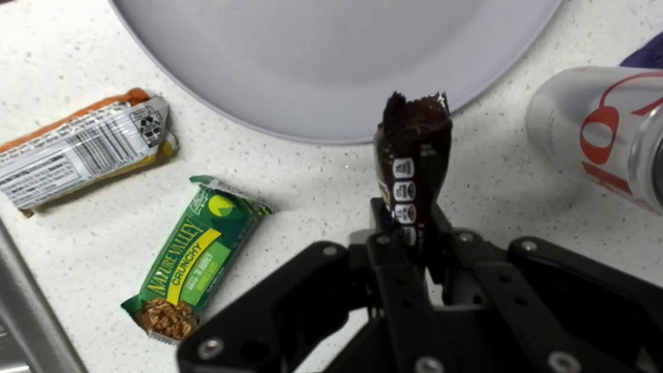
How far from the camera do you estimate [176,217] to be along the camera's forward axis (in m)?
0.260

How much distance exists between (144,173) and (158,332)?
110mm

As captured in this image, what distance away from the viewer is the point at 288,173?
24.8 centimetres

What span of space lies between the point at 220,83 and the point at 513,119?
0.179 meters

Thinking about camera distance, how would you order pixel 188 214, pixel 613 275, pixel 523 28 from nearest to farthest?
1. pixel 613 275
2. pixel 523 28
3. pixel 188 214

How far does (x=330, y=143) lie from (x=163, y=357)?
0.219 meters

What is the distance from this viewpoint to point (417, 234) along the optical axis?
14.3 cm

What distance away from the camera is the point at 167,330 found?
26.3cm

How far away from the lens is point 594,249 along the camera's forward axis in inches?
10.22

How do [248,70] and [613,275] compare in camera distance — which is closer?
[613,275]

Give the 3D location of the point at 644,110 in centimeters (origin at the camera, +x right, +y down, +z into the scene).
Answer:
(12.0, -3.0, 14.7)

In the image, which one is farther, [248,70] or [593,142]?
[248,70]

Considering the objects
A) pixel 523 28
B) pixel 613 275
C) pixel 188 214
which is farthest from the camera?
pixel 188 214

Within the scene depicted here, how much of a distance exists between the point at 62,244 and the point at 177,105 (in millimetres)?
136

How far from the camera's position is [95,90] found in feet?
0.770

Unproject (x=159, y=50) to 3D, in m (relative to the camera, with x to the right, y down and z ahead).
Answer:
(-0.099, -0.077, 0.215)

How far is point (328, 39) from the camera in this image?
0.718 ft

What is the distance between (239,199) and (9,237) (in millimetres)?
174

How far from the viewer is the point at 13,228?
26.6 cm

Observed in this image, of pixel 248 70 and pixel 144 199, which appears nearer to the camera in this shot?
pixel 248 70

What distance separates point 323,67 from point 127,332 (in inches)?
9.73

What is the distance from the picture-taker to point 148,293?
9.97 inches

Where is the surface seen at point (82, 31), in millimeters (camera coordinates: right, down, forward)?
(-149, -92, 224)
